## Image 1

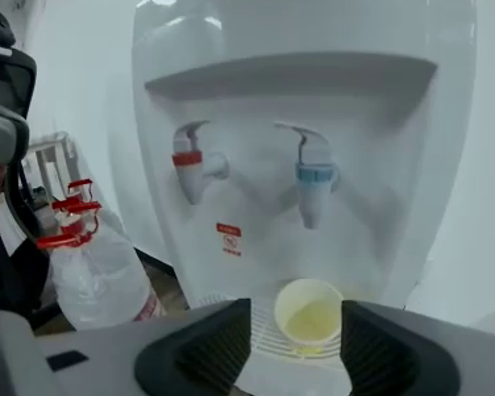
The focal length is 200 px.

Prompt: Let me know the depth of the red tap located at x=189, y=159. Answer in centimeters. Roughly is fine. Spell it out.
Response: Sixteen centimetres.

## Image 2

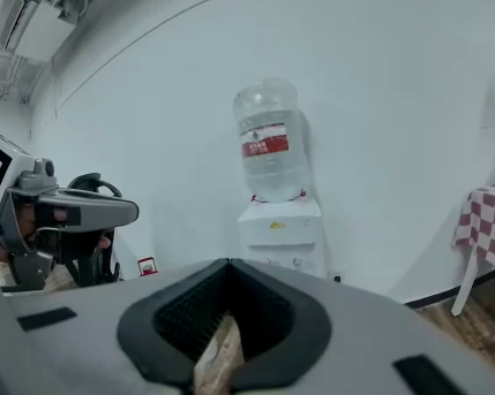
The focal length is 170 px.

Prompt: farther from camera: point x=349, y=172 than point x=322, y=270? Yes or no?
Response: Yes.

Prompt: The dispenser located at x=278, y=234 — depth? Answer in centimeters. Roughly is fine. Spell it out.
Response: Sixty centimetres.

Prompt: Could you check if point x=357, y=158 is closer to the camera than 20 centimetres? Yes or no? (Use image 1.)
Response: Yes.

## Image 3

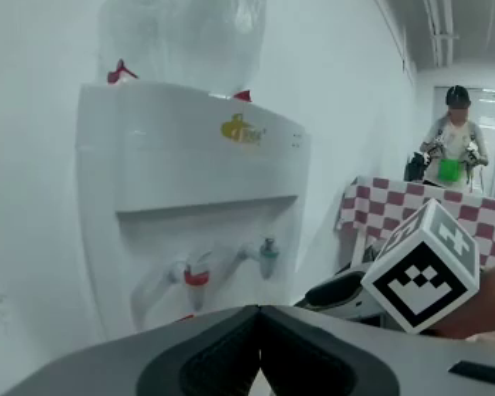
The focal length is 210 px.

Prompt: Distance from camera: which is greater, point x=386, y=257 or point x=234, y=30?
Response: Point x=234, y=30.

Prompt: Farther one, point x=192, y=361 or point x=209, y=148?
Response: Point x=209, y=148.

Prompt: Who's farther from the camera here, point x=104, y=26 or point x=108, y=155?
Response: Point x=104, y=26.

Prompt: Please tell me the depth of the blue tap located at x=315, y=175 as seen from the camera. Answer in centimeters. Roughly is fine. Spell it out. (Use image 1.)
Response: Eleven centimetres.

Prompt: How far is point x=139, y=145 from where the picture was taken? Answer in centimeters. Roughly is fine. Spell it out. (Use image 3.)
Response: Fifteen centimetres.

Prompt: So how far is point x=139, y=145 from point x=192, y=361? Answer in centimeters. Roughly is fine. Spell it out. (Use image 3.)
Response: Fourteen centimetres.

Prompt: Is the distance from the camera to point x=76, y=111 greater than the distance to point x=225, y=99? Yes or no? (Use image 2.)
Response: Yes.

